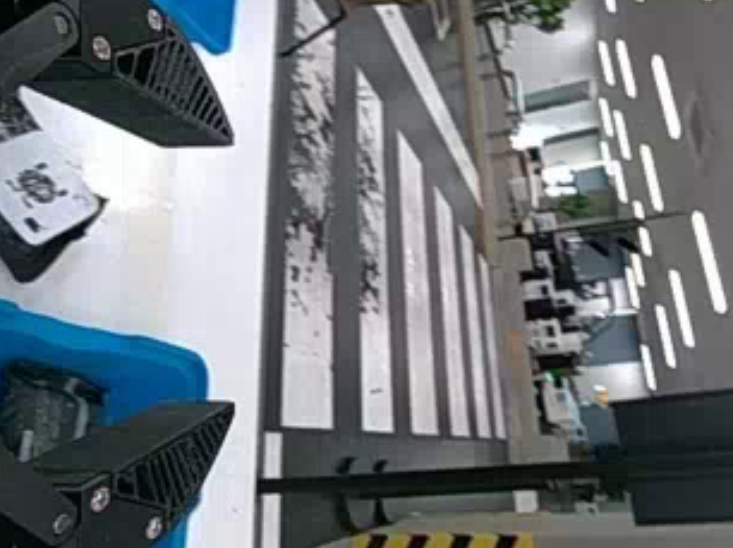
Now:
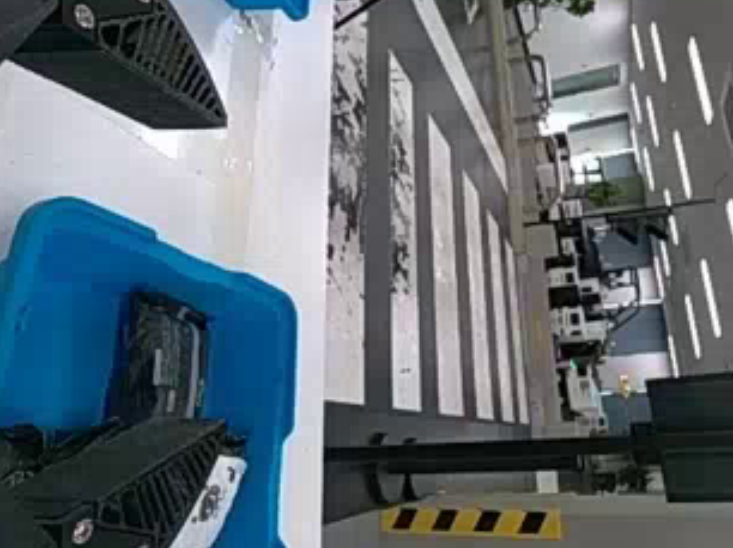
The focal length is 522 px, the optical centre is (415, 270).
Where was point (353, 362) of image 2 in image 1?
[320, 385]
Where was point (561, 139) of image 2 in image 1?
[534, 153]
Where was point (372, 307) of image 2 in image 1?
[340, 328]
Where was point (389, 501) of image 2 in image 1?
[359, 527]
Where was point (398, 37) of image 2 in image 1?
[367, 55]
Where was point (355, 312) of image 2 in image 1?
[322, 333]
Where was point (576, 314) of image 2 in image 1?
[551, 326]
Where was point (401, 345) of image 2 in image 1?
[371, 366]
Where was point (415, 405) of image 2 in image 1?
[387, 426]
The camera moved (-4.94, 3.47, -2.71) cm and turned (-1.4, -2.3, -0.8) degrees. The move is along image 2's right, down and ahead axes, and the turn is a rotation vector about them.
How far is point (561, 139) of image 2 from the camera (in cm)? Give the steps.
In image 1: (534, 153)
Lens distortion: small
With the camera's turn undone = (534, 153) rotated by (1.4, 2.3, 0.8) degrees = (559, 140)
Disparity in x = 559 - 561 = -2 px, too small to triangulate
Estimated depth: about 812.3 cm
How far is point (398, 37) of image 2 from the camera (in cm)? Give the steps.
In image 1: (367, 55)
Lens distortion: small
With the camera's turn undone = (367, 55) rotated by (1.4, 2.3, 0.8) degrees = (391, 40)
Disparity in x = 391 - 398 = -7 px, too small to triangulate
Estimated depth: about 365.6 cm
